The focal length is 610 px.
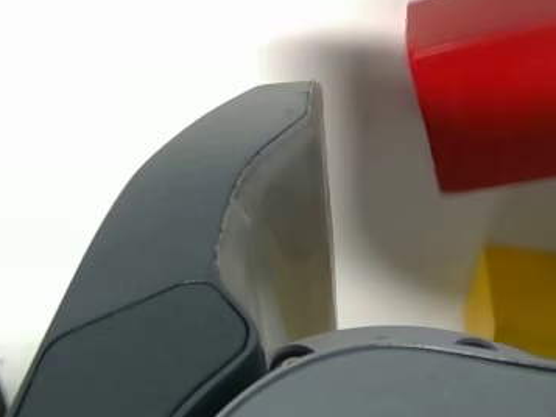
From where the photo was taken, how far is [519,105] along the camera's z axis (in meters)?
0.14

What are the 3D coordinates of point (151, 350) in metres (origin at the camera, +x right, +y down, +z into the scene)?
(-0.014, 0.016, 0.071)

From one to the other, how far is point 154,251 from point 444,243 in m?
0.15

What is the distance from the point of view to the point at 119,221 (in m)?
0.09

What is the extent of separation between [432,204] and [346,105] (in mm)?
46

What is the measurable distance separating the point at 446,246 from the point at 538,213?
3.2 cm

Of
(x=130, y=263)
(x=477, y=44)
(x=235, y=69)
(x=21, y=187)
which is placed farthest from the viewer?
(x=21, y=187)

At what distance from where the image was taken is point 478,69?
0.13 metres

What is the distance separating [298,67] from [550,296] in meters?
0.10

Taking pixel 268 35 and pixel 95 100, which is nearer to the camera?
pixel 268 35

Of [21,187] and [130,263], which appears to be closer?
[130,263]

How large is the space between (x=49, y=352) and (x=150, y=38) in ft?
0.43

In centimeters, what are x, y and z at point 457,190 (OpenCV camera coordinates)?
(4.5, -0.5, 15.0)

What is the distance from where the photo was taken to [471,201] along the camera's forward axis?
196 mm

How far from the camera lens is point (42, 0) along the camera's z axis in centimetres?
18.3

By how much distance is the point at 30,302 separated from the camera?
26.8 cm

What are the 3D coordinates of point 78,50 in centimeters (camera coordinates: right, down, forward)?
(-6.3, -5.0, 19.1)

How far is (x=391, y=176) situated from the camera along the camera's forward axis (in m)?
0.20

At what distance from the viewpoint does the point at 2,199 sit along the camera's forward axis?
236 millimetres

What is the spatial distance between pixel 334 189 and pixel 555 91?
87mm

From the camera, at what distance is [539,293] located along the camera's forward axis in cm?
18.8

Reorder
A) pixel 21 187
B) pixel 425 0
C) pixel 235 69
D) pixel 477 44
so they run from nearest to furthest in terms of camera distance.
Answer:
1. pixel 477 44
2. pixel 425 0
3. pixel 235 69
4. pixel 21 187

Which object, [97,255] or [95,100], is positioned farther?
[95,100]
